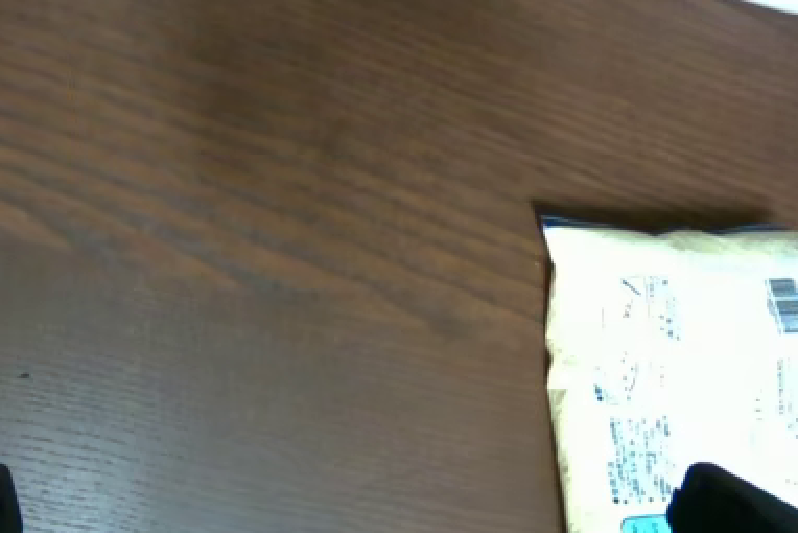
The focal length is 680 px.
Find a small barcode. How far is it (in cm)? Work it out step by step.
Position in the image: (786, 295)
Edges: (782, 279), (795, 333)
Apparent size = √((795 - 782)² + (333 - 279)²) = 56 px
Real size ≈ 2.5 cm
Depth = focal length × real size / apparent size = 680 × 2.5 / 56 = 30.4 cm
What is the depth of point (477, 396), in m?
0.319
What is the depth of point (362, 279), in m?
0.308
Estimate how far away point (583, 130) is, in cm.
33.1
